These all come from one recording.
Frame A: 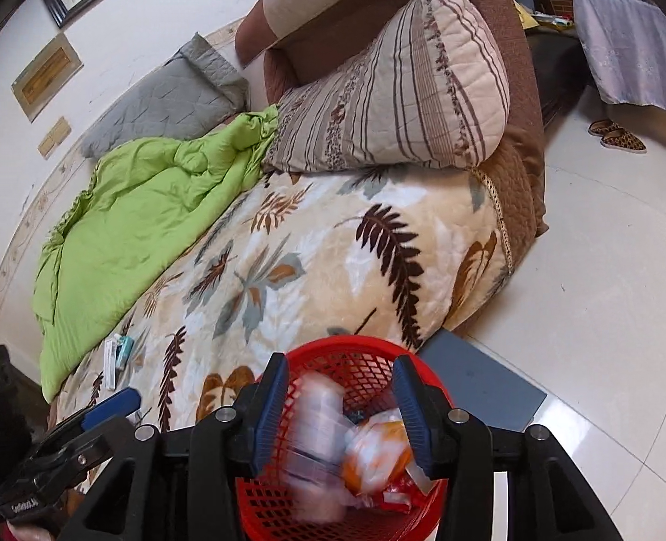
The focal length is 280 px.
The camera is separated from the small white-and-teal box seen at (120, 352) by 45.9 cm.
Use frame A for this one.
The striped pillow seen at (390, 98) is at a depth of 33.3 cm.
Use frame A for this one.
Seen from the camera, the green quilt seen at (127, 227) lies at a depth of 70.6 cm.
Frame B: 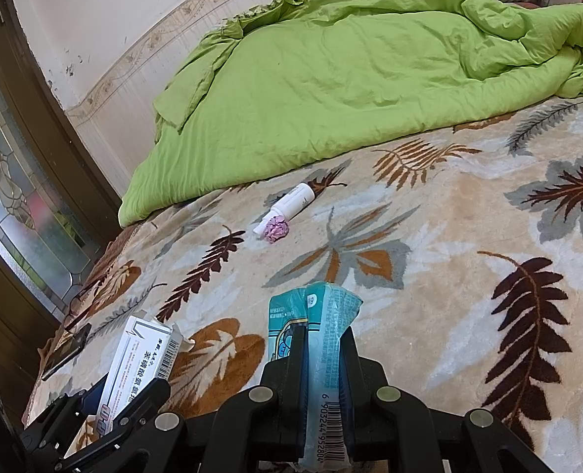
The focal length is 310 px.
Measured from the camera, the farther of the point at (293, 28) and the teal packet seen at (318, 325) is the point at (293, 28).
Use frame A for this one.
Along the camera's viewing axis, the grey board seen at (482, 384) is 31.1 cm out.
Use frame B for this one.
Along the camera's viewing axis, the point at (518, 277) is 17.2 cm out.
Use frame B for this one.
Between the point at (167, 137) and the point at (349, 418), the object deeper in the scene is the point at (167, 137).
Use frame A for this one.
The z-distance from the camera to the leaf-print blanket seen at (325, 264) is 33.9 cm.
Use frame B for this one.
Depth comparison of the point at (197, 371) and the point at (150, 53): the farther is the point at (150, 53).
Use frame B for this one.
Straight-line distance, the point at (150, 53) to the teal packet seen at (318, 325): 116.6 cm.
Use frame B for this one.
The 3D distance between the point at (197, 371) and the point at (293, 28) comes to 77.0 cm.
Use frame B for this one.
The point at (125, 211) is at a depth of 77.0 cm.
